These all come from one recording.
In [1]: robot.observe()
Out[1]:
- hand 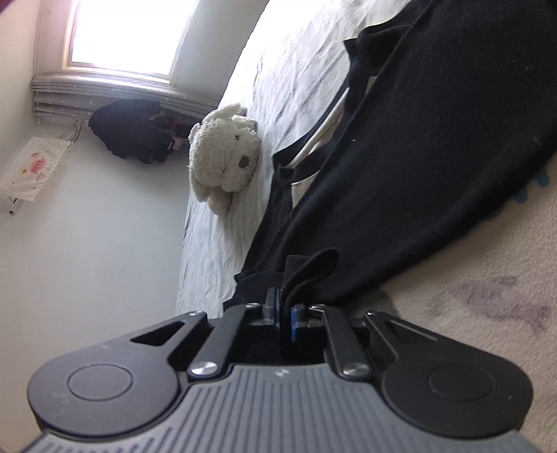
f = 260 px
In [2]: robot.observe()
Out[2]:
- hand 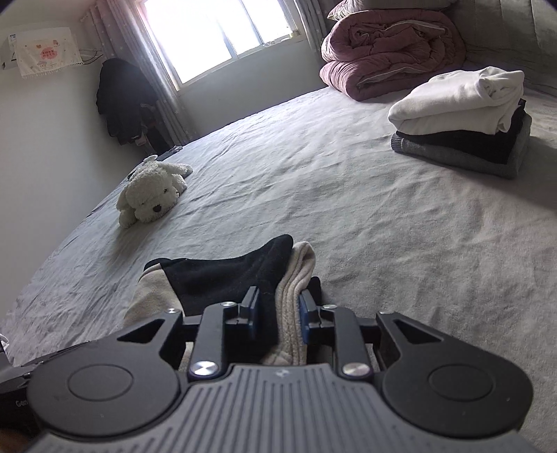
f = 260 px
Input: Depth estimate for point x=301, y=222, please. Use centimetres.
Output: 30.9 centimeters.
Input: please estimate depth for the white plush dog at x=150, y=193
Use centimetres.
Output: Approximately 53.3 centimeters.
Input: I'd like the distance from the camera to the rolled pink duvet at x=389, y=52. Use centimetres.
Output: Somewhere near 65.7 centimeters.
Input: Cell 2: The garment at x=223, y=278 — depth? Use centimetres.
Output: Around 19.8 centimeters.
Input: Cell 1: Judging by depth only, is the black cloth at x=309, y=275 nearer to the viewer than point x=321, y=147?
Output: Yes
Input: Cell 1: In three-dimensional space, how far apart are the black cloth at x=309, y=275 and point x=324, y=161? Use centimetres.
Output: It's about 14.0 centimeters.
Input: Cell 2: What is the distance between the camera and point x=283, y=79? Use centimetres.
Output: That's 215.4 centimeters.
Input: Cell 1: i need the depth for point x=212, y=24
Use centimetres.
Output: Somewhere near 168.2 centimeters.
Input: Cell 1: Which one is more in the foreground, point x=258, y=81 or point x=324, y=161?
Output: Looks like point x=324, y=161.
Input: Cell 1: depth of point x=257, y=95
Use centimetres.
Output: Looks like 55.4 centimeters.
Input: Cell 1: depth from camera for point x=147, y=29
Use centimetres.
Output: Depth: 165.7 centimeters.
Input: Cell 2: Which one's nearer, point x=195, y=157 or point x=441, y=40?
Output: It looks like point x=441, y=40 is nearer.
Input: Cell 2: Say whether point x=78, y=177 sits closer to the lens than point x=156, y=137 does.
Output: Yes
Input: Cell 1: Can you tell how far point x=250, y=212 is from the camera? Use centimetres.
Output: Somewhere near 41.1 centimeters.
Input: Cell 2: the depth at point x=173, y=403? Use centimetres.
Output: Looks like 4.3 centimeters.
